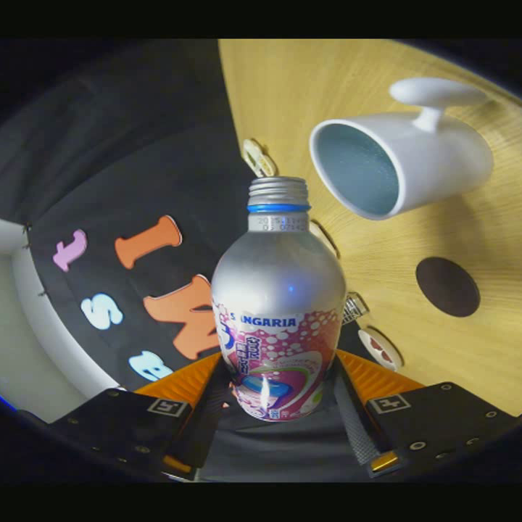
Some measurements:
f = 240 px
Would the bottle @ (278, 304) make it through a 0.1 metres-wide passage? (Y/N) Y
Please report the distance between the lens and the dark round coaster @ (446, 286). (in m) 0.200 metres
